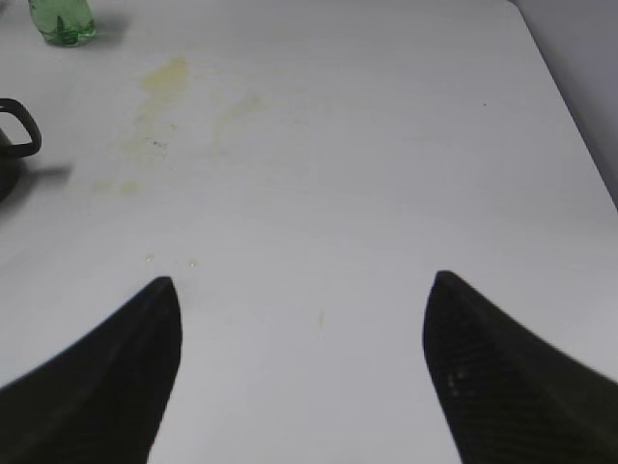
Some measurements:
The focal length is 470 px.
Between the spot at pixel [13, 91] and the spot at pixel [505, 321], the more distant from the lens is the spot at pixel [13, 91].
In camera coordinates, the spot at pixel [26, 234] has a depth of 37.1 centimetres.
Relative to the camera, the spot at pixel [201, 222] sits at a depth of 38.3 centimetres.
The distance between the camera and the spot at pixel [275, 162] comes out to 42.6 centimetres.
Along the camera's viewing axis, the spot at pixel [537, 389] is 7.2 centimetres out.
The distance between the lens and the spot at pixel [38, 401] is 6.9 centimetres.
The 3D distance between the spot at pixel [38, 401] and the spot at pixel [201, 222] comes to 31.8 centimetres.
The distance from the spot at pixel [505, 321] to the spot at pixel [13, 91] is 52.9 centimetres.
